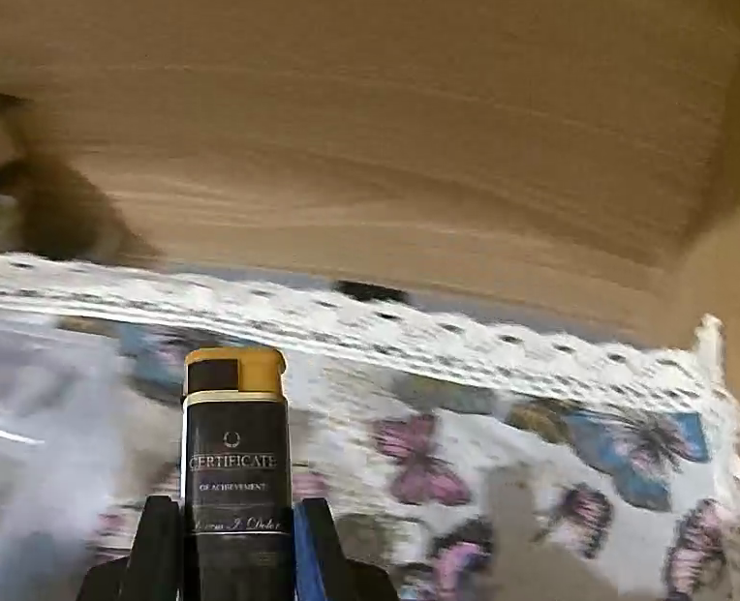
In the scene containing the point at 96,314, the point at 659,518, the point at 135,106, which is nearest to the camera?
the point at 659,518

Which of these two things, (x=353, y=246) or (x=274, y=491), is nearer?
(x=274, y=491)

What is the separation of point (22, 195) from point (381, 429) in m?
0.255

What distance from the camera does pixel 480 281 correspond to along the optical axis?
15.06 inches

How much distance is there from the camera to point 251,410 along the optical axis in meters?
0.124

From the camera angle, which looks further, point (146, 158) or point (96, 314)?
point (146, 158)

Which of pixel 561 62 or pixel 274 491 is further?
pixel 561 62

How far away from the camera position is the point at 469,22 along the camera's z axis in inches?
11.50

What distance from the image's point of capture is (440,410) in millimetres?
288

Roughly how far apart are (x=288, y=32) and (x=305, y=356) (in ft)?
0.573

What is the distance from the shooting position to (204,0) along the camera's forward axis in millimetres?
290

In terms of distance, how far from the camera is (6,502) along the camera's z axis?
20.5 centimetres

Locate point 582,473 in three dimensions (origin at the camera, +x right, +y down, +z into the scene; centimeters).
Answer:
(10.7, 8.0, 27.2)

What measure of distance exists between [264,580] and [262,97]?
0.281 m

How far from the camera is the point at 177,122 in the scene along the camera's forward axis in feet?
1.093

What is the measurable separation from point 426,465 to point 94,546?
0.147 metres

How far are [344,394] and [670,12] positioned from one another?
0.901 feet

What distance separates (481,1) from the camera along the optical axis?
0.932 feet

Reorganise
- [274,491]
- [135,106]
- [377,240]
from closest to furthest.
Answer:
[274,491] < [135,106] < [377,240]

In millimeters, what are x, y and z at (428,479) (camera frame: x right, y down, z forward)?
(28, 77, 255)

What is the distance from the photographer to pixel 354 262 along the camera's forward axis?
38.1 cm

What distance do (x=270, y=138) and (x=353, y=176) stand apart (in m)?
0.053

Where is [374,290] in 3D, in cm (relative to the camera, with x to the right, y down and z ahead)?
(0.2, -0.5, 32.6)
